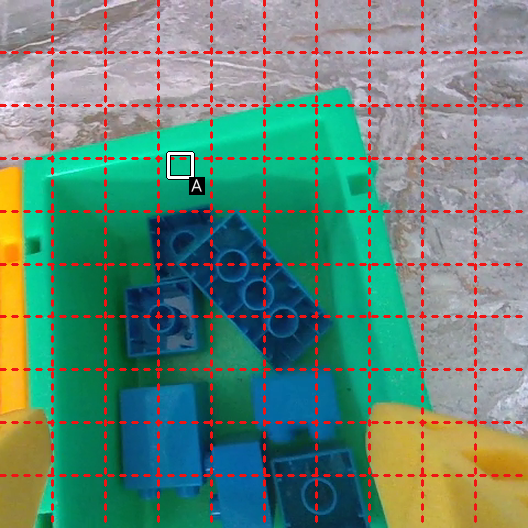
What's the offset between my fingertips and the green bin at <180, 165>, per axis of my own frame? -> Left: 0.9 centimetres / up: 3.7 centimetres / forward: 9.0 centimetres
